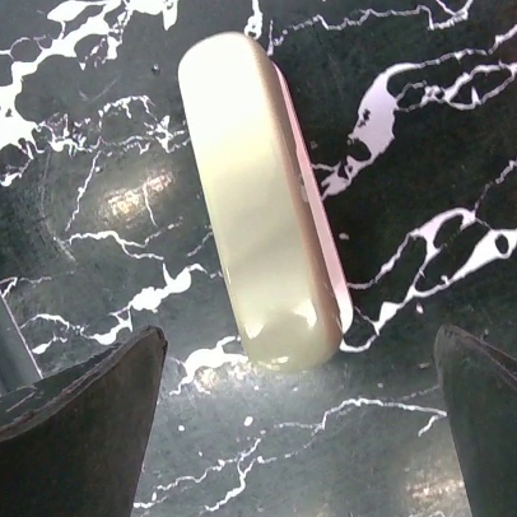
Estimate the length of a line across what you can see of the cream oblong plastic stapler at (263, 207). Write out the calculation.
Physical size ≈ 10.1 cm
Edge pixels: (214, 35), (309, 366)
Apparent size = √((309 − 214)² + (366 − 35)²) = 344 px
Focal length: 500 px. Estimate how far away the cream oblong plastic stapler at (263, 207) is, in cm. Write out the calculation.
Distance = focal length × physical size / apparent size = 500 × 10.1 / 344 = 14.7 cm
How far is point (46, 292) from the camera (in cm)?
21.2
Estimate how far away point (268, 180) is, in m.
0.143
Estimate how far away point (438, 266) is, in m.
0.184
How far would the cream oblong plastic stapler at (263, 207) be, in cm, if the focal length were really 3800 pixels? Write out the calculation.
Distance = focal length × physical size / apparent size = 3800 × 10.1 / 344 = 111.6 cm
